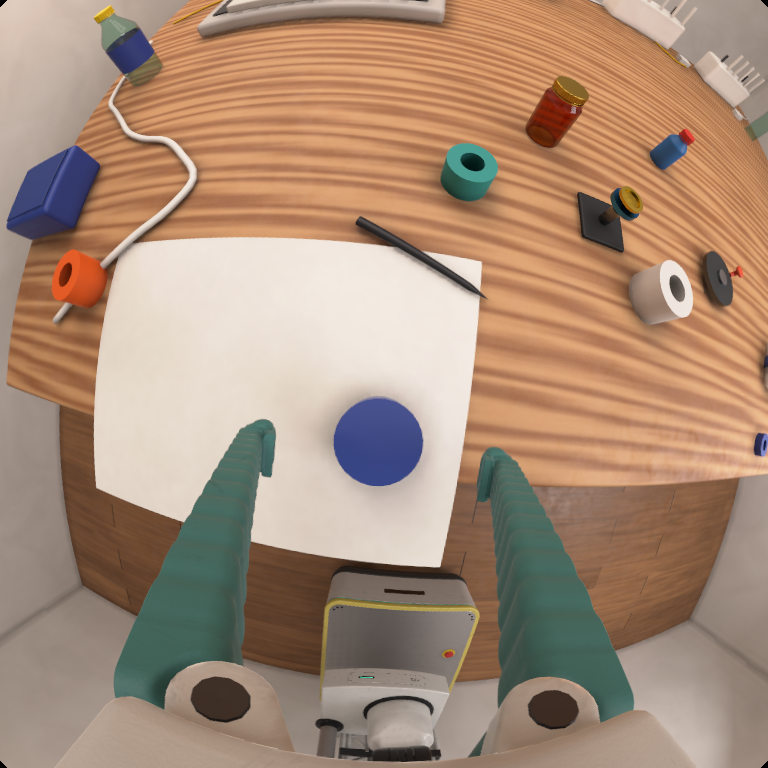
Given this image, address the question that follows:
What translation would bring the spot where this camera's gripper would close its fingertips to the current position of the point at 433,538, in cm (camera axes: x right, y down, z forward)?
(7.2, 13.5, 9.9)

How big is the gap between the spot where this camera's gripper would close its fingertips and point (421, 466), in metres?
0.12

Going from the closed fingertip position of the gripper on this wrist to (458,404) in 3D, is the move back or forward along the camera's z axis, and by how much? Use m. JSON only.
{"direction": "forward", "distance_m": 0.101}

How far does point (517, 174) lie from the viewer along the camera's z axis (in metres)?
0.40

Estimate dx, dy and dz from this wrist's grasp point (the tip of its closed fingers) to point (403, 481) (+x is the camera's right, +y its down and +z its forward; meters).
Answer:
(0.030, 0.052, 0.099)

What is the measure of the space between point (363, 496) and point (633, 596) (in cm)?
193.1

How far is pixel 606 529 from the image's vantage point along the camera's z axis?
3.782ft

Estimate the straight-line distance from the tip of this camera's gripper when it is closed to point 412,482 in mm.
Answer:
120

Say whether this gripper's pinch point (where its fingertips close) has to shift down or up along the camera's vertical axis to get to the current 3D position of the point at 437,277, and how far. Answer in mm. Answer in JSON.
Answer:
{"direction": "up", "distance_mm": 207}

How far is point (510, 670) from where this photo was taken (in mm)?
57

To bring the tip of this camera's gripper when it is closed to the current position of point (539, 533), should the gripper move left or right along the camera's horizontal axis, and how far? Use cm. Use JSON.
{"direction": "right", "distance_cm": 7.1}

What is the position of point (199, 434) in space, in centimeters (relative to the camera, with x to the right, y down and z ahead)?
(-25.1, 6.9, 38.9)

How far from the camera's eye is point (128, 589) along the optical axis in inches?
43.45

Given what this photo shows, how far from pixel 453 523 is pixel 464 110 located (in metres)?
1.25

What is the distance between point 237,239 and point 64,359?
410 millimetres

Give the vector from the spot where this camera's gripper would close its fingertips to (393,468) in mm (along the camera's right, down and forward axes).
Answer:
(16, 15, 24)

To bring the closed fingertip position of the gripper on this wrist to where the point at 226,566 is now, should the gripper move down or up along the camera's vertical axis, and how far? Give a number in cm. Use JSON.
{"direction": "up", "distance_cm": 2.1}

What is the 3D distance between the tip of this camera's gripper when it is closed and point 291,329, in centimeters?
20.2

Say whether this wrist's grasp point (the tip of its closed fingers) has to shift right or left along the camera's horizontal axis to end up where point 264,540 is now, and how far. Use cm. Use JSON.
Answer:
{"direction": "left", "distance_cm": 15.8}

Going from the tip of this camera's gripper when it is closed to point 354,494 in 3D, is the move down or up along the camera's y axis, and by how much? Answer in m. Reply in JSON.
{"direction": "down", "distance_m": 0.069}
